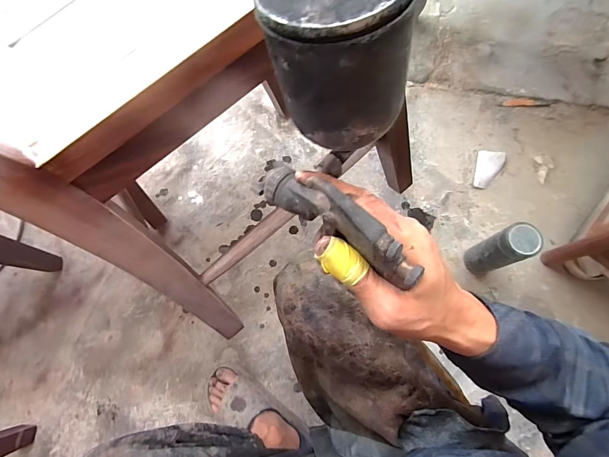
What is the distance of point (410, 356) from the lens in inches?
16.95

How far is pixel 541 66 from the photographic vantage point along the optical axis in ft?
3.47

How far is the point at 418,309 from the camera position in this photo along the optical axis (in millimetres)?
230

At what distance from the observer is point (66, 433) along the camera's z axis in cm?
78.6

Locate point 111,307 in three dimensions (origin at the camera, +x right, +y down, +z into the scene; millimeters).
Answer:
(-478, 197, 865)

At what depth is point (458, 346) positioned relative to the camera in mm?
252

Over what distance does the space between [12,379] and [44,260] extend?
290 millimetres

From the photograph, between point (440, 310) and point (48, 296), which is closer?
point (440, 310)

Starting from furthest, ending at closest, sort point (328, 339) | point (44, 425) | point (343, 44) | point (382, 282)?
point (44, 425) → point (328, 339) → point (382, 282) → point (343, 44)

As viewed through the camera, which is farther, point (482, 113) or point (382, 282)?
point (482, 113)

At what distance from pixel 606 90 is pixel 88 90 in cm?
130.5

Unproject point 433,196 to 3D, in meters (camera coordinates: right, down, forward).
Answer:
(0.342, -0.085, 0.913)

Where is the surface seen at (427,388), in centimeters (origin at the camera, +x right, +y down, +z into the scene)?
(14.5, 18.9, 40.2)

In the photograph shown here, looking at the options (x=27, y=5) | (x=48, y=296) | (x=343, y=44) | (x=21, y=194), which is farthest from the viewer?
(x=27, y=5)

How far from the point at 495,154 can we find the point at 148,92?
909 mm

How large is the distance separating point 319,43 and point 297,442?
0.76 meters

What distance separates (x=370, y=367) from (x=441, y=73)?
944mm

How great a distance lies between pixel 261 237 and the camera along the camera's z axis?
0.55 meters

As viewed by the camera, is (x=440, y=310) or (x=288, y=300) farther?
(x=288, y=300)

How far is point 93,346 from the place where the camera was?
0.84 meters

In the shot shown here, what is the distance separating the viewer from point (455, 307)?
0.805 feet

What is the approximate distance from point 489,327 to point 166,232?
0.82 metres

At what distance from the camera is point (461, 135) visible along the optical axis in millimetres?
976
